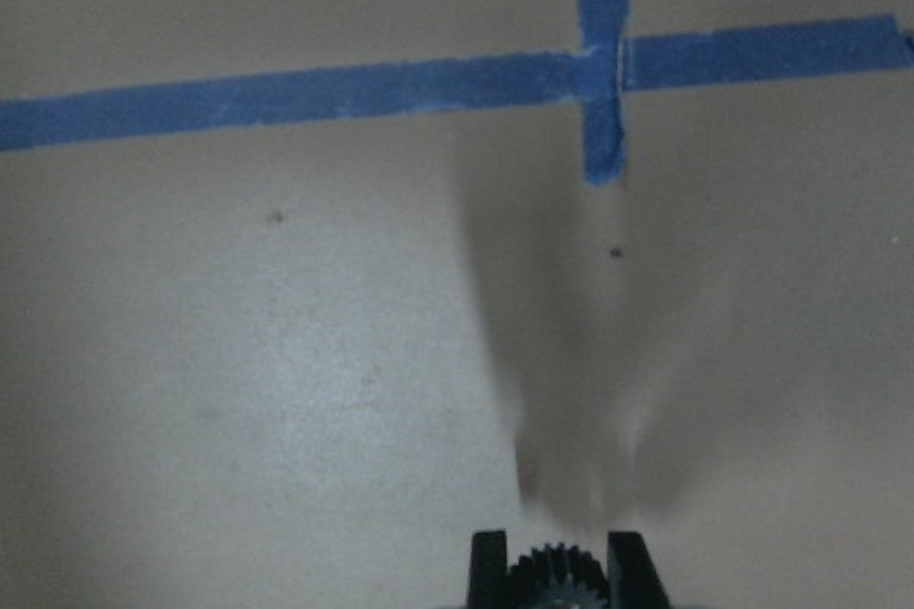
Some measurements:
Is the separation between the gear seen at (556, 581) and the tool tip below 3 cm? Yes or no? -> Yes
